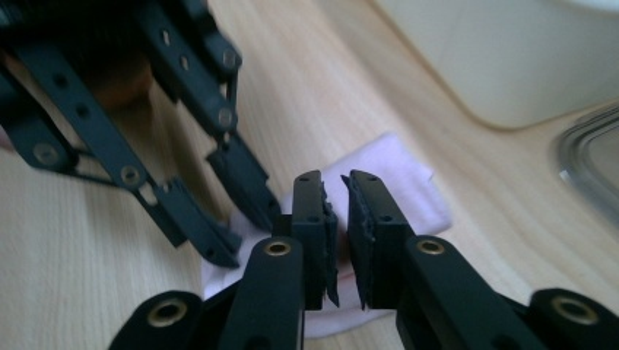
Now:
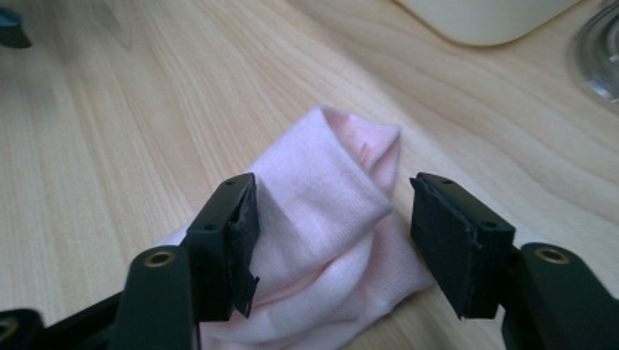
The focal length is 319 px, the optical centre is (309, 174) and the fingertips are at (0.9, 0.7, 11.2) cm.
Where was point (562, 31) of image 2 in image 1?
[548, 132]
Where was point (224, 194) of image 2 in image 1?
[306, 190]
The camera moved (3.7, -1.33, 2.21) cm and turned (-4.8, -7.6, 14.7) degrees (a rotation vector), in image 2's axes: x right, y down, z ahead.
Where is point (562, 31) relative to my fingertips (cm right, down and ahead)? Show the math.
Same point in image 1: (548, 132)
Lens distortion: small
With the camera's turn undone = (548, 132) rotated by (4.8, 7.6, -14.7) degrees = (603, 24)
Parallax in x = 603 - 562 = 41 px
Pixels from centre = 603 - 309 = 294 px
Depth = (focal length · move right - pixels from centre · move ahead) / parallax = (319 · 3.7 - 294 · 2.21) / 41 = (1180.3 - 649.74) / 41 = 530.56 / 41 = 12.9 cm
Right of the camera ≈ 10.4 cm
Down from the camera ≈ -5.9 cm
From the fingertips = (right, down, depth) - fingertips = (10.4, -5.9, 12.9) - (0.9, 0.7, 11.2) = (9.5, -6.6, 1.7) cm
Would the fingertips close on that exact spot? no
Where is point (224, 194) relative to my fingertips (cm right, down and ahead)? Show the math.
Same point in image 1: (306, 190)
Lens distortion: small
With the camera's turn undone = (306, 190) rotated by (4.8, 7.6, -14.7) degrees = (349, 158)
Parallax in x = 349 - 224 = 125 px
Pixels from centre = 349 - 309 = 40 px
Depth = (focal length · move right - pixels from centre · move ahead) / parallax = (319 · 3.7 - 40 · 2.21) / 125 = (1180.3 - 88.4) / 125 = 1091.9 / 125 = 8.7 cm
Right of the camera = (x - centre x) · depth / focal length = (224 - 309) · 8.7 / 319 = -2.3 cm
Down from the camera = (y - centre y) · depth / focal length = (194 - 174) · 8.7 / 319 = 0.5 cm
From the fingertips = (right, down, depth) - fingertips = (-2.3, 0.5, 8.7) - (0.9, 0.7, 11.2) = (-3.2, -0.2, -2.5) cm
Would the fingertips close on that exact spot? maybe
